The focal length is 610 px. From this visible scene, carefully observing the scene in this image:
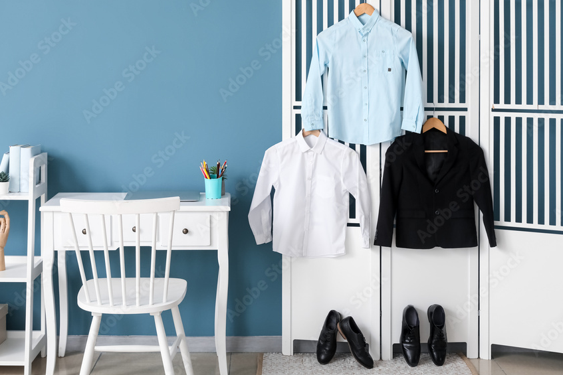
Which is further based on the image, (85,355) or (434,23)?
(434,23)

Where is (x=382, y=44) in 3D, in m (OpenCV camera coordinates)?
(0.49, -0.69, 2.93)

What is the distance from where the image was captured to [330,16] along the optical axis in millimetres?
3009

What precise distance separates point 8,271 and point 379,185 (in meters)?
1.82

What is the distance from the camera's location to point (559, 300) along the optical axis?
9.43 ft

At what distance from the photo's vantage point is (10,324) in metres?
3.16

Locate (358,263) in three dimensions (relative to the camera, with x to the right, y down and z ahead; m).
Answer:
(0.39, 0.38, 3.04)

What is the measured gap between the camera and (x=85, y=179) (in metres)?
3.10

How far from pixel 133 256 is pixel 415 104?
63.3 inches

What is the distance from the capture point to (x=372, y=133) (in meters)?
2.95

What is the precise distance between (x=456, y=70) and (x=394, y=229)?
85 cm

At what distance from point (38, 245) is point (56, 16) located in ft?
3.78

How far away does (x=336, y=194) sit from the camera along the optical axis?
9.84 feet

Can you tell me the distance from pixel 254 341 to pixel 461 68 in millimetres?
1741

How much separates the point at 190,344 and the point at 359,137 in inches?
53.9

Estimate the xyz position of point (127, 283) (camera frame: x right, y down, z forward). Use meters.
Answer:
(-0.67, 0.42, 2.64)

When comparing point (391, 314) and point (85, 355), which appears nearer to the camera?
point (85, 355)

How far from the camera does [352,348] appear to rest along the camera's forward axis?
2919 mm

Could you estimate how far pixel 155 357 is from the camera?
3052mm

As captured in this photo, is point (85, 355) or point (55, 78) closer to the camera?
point (85, 355)

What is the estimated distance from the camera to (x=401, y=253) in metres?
3.02
